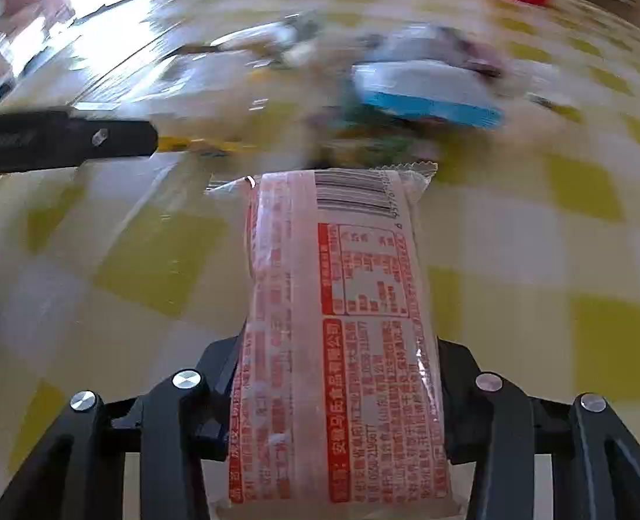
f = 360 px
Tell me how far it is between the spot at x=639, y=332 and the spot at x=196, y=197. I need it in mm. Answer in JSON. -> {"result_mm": 247}
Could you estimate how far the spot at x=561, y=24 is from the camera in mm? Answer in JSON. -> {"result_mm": 394}
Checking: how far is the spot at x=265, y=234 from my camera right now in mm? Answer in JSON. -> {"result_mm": 103}
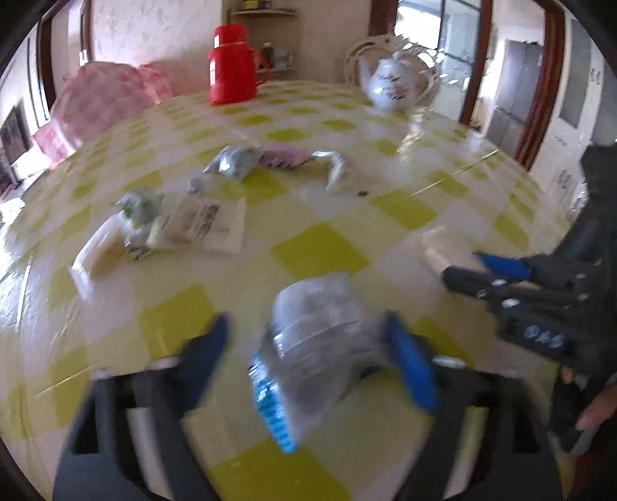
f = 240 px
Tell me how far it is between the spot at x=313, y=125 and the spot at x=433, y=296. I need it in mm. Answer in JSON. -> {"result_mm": 353}
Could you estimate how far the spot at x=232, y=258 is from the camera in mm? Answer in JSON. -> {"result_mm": 175}
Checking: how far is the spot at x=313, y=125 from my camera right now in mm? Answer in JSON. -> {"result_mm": 381}
